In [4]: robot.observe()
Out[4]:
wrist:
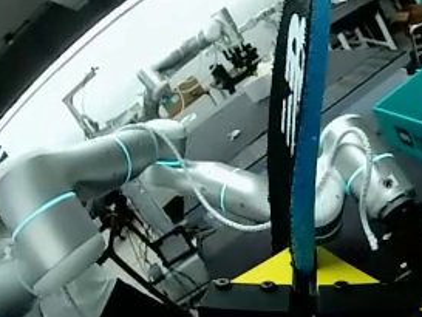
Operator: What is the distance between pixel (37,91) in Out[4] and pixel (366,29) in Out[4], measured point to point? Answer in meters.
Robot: 5.07m
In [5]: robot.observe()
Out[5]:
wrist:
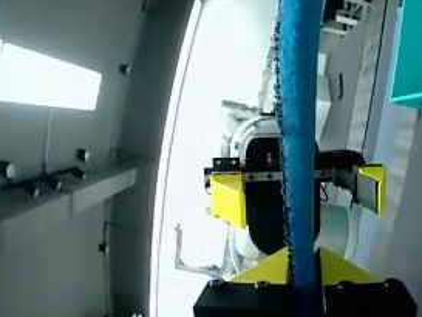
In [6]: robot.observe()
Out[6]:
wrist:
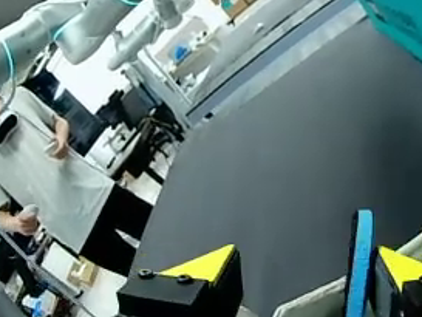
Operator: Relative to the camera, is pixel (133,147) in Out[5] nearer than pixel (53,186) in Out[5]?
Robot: no
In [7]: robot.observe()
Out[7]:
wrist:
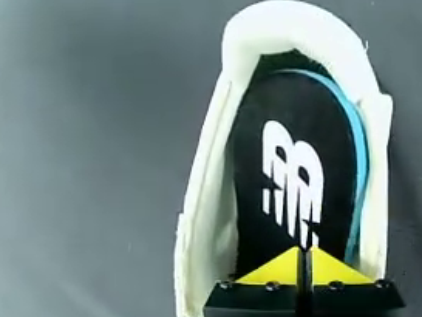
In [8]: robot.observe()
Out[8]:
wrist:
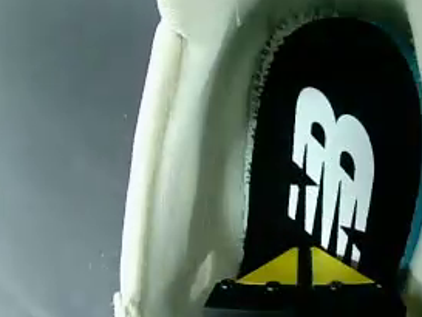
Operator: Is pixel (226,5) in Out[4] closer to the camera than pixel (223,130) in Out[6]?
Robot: no
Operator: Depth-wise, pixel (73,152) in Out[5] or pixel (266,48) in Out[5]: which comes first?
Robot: pixel (73,152) in Out[5]
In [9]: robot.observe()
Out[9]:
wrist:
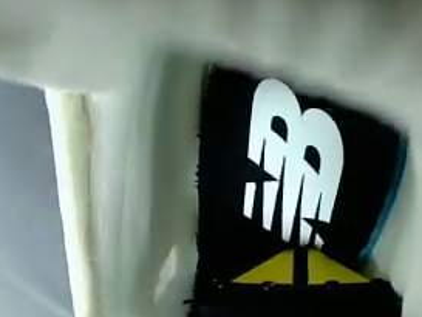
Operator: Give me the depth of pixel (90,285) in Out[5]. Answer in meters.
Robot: 4.78m
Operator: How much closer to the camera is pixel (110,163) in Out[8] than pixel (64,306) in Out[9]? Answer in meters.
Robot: 0.04m
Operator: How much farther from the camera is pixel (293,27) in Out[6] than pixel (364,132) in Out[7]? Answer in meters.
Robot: 0.97m
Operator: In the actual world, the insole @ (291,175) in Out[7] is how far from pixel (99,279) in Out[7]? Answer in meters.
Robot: 0.21m
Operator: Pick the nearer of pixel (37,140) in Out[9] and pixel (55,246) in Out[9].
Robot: pixel (37,140) in Out[9]
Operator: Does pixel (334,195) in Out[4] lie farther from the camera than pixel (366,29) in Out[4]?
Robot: no
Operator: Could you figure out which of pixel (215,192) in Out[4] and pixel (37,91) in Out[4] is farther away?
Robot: pixel (37,91) in Out[4]
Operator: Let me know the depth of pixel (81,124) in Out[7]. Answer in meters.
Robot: 0.26m
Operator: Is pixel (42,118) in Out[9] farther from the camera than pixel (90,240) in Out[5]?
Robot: no
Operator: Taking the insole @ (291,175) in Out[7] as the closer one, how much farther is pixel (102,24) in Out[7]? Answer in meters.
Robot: 0.14m
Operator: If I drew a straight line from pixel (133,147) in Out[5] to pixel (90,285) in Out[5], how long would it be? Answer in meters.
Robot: 2.35m
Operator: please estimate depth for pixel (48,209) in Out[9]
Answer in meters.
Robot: 0.17m
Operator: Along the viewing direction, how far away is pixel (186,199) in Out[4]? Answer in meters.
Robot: 1.55m
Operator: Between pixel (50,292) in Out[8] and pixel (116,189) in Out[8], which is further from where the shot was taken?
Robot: pixel (50,292) in Out[8]
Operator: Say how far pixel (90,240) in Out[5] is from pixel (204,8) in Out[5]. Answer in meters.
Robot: 4.00m
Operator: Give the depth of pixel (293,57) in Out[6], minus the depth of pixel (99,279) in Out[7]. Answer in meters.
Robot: 0.53m
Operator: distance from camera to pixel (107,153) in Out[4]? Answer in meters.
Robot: 0.55m
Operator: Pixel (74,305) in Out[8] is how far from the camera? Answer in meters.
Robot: 0.19m
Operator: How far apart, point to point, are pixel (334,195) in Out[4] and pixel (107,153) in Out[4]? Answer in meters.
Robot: 0.40m
